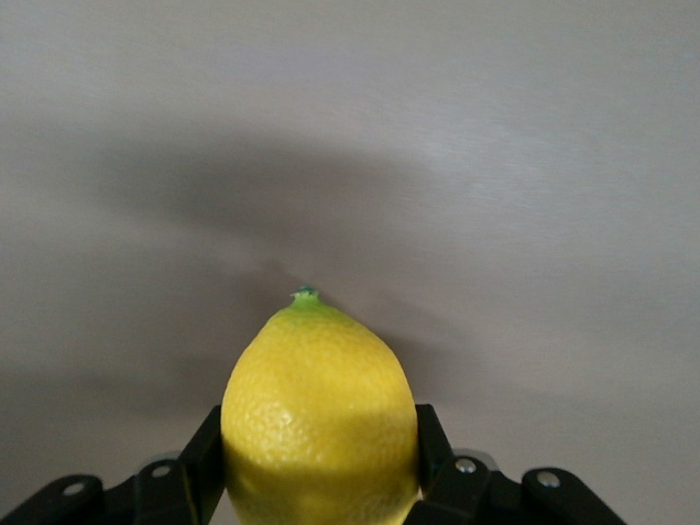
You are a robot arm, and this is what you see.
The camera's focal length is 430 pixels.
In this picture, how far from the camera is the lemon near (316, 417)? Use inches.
4.5 inches
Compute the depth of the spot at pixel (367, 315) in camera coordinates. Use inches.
7.2 inches
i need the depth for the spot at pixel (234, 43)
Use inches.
6.3 inches
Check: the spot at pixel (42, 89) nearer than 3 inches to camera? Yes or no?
No
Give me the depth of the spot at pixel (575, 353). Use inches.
7.1 inches
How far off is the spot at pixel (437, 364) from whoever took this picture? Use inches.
7.3 inches
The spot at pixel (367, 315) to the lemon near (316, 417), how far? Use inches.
2.8 inches
